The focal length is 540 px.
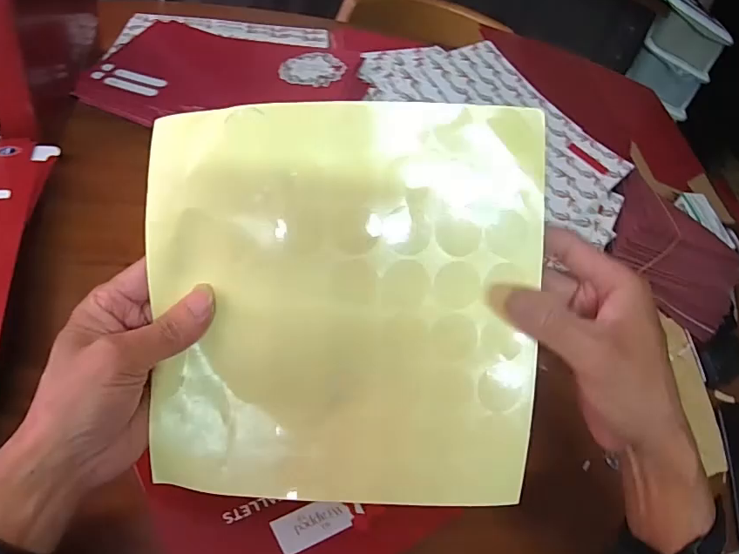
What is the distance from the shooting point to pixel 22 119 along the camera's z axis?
38.7 cm

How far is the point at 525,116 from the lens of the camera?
10.58 inches

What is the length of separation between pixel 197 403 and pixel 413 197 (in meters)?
0.159

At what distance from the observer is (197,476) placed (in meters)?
0.265

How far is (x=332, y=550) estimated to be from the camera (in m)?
0.319

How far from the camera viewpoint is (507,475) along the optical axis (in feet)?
0.930

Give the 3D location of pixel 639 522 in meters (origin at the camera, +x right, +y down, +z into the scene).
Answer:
(0.178, 0.142, 0.277)

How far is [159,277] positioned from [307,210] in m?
0.087

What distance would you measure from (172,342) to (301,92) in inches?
13.39

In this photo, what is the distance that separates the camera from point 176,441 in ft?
0.881

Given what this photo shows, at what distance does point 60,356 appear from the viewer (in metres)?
0.235

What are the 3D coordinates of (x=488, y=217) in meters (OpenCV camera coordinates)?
(0.064, -0.032, 0.281)

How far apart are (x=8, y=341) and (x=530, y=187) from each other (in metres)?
0.385

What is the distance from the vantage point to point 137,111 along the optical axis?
0.484m

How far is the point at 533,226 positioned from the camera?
28.2 cm

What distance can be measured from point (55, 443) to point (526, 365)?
0.250 metres

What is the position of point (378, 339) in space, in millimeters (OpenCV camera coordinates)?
(5, 32, 277)
